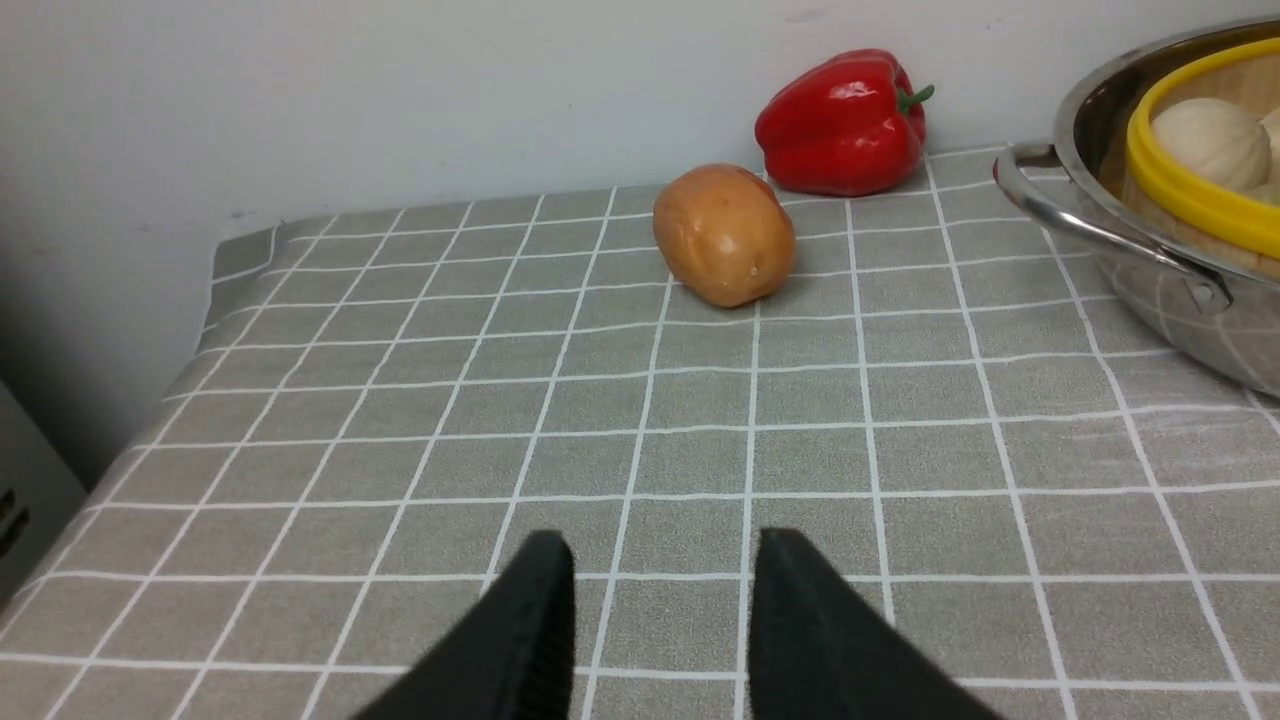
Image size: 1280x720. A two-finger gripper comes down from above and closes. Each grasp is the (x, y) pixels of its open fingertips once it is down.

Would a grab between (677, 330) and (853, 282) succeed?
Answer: No

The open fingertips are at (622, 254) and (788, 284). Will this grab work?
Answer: No

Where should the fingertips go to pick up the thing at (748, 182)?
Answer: [[650, 227], [799, 266]]

